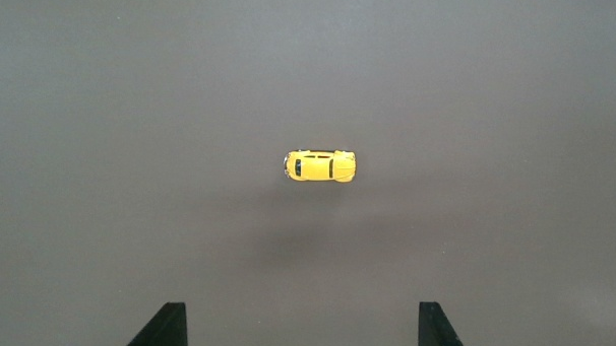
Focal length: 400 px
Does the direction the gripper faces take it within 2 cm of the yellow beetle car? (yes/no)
No
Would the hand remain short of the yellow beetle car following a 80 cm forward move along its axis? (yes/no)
No
